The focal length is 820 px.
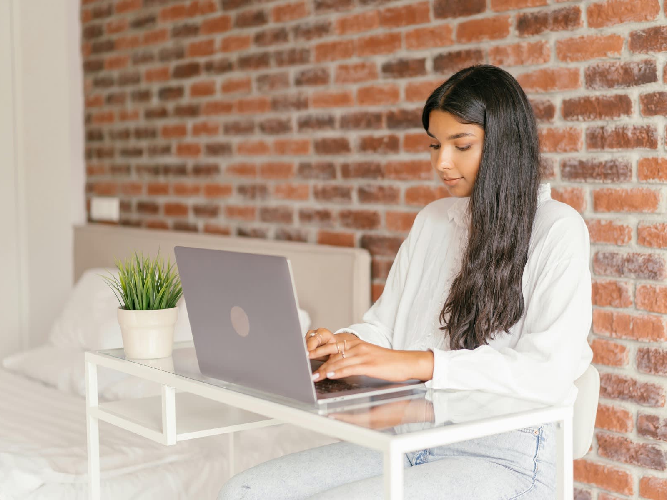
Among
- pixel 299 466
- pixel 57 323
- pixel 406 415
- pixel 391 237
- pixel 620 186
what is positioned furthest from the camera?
pixel 57 323

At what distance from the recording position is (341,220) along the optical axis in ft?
8.99

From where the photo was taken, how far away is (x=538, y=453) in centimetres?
150

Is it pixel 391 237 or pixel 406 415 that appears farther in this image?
pixel 391 237

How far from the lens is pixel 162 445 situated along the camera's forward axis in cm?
217

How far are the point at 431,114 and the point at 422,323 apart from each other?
45cm

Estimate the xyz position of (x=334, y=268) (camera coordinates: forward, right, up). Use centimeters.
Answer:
(259, 0, -6)

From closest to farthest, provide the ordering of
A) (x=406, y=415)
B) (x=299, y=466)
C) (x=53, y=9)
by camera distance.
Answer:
(x=406, y=415) < (x=299, y=466) < (x=53, y=9)

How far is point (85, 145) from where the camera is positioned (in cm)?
395

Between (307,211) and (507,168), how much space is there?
50.4 inches

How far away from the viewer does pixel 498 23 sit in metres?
2.22

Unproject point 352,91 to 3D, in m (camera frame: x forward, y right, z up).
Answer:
(2.66, 0.06, 0.52)

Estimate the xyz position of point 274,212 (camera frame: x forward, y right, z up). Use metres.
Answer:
(3.00, -0.21, 0.14)

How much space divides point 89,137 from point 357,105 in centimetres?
178

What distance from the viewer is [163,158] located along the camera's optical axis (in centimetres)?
348

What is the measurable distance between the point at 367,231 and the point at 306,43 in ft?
2.29

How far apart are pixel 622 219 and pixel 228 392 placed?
1132 mm

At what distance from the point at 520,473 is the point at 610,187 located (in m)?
0.84

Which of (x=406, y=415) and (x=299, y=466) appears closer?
(x=406, y=415)

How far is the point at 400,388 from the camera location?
1.37 m

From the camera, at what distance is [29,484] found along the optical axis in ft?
6.13

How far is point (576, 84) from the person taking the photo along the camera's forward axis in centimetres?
207

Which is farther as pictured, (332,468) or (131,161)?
(131,161)
